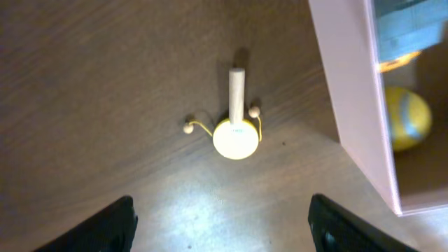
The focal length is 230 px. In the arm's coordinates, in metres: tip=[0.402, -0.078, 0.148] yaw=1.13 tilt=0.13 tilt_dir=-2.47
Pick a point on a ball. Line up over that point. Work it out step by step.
Ball: at (409, 119)
Where the gripper would land: (241, 104)
Error right in the picture ~ 0.136 m
Error up in the picture ~ 0.005 m (measured parallel to the ground, though from here the point appears below the landing spot)
Picture right, in the arm's axes = (cos(yaw), sin(yaw)) = (cos(1.13), sin(1.13)) = (0.427, 0.904)
Picture up, in the arm's axes = (-sin(yaw), cos(yaw)) = (-0.904, 0.427)
Move = error right * picture right + error up * picture up = 0.136 * (0.427, 0.904) + 0.005 * (-0.904, 0.427) = (0.054, 0.125) m
Target = tip + move = (0.402, -0.078) + (0.054, 0.125) = (0.456, 0.047) m
Distance to move = sqrt(0.054**2 + 0.125**2) = 0.136 m
Already lined up (within 0.02 m)? 0.136 >= 0.02, so no
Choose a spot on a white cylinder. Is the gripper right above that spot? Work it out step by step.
White cylinder: at (236, 72)
Where the gripper would land: (241, 104)
Error right in the picture ~ -0.005 m
Error up in the picture ~ 0.032 m
Picture right, in the arm's axes = (cos(yaw), sin(yaw)) = (cos(1.13), sin(1.13)) = (0.427, 0.904)
Picture up, in the arm's axes = (-sin(yaw), cos(yaw)) = (-0.904, 0.427)
Move = error right * picture right + error up * picture up = -0.005 * (0.427, 0.904) + 0.032 * (-0.904, 0.427) = (-0.031, 0.009) m
Target = tip + move = (0.402, -0.078) + (-0.031, 0.009) = (0.371, -0.069) m
Distance to move = sqrt((-0.031)**2 + 0.009**2) = 0.032 m
Lined up (within 0.02 m)? 0.032 >= 0.02, so no
